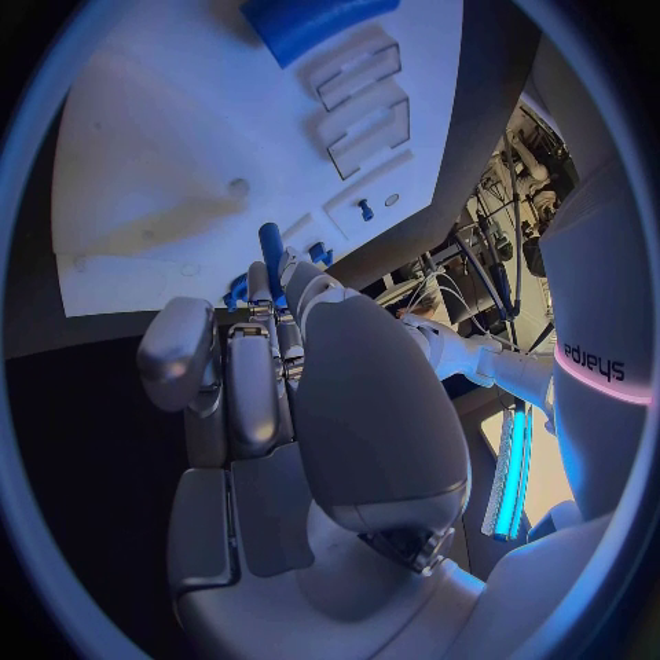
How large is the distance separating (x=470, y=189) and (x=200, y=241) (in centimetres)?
47.5

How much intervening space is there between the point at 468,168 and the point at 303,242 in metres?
0.30

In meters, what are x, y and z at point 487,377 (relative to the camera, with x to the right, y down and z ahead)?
(0.434, 0.103, 0.377)

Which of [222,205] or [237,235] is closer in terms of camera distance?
[222,205]

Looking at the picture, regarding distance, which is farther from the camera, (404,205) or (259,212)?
(404,205)

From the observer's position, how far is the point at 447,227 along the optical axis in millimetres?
457

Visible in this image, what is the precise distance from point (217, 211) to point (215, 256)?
6.0 cm

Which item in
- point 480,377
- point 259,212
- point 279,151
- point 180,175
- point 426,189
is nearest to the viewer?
point 180,175

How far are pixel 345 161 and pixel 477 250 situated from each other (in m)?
1.56

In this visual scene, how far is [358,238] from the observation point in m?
0.30

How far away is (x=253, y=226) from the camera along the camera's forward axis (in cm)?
17.2

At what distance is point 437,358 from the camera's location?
345 millimetres

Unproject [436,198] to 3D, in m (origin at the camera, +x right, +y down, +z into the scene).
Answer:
(0.207, -0.195, 0.275)

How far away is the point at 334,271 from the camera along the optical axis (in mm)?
409

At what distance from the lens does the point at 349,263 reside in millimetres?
407

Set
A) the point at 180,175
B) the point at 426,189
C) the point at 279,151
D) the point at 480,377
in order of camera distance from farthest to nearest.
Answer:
the point at 480,377
the point at 426,189
the point at 279,151
the point at 180,175

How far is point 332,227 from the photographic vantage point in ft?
0.79

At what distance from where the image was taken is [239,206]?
141 millimetres

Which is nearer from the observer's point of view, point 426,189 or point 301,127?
point 301,127

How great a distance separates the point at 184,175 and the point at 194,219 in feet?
0.13

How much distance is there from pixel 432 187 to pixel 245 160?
0.28 m

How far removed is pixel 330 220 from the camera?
22.2 centimetres

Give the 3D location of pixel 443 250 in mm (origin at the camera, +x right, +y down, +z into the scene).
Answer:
(853, -454, 1134)
